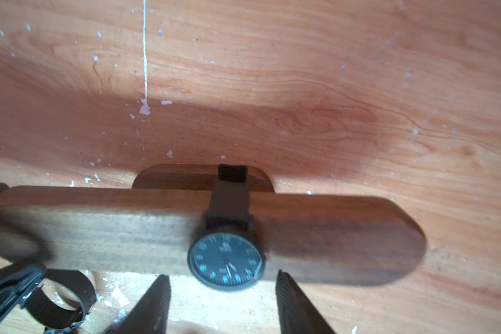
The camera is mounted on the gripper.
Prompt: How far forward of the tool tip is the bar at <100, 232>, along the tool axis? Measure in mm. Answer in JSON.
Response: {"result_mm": 23}

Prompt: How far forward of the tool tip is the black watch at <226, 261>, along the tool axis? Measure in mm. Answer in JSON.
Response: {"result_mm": 10}

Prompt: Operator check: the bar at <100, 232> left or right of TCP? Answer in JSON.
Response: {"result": "left"}

